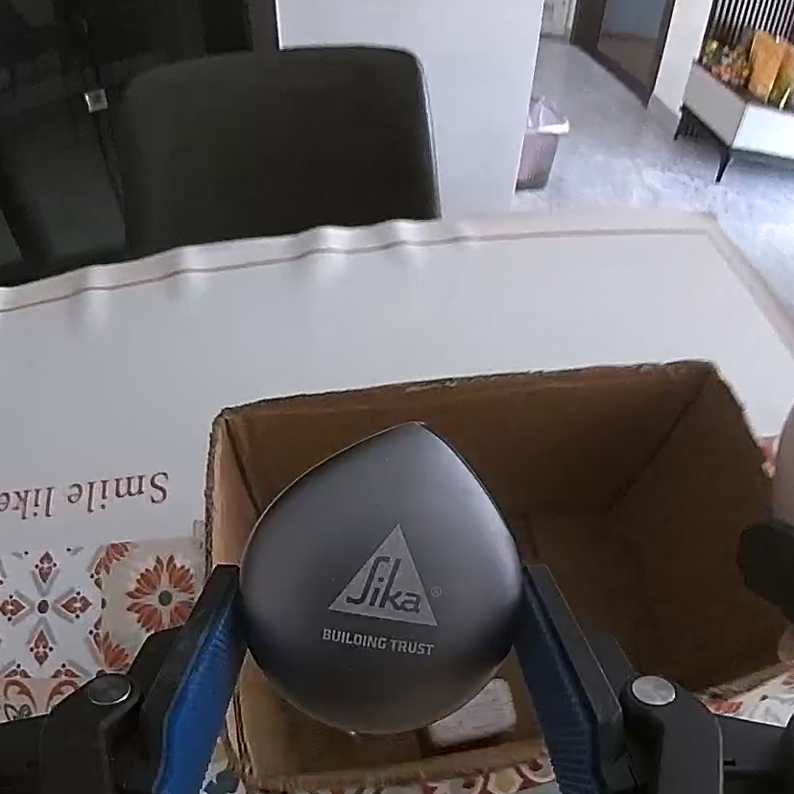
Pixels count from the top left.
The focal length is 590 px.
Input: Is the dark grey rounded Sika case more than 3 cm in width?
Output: Yes.
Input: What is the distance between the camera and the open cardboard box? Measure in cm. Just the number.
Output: 29.6
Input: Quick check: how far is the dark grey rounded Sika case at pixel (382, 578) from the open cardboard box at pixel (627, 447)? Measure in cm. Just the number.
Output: 23.9
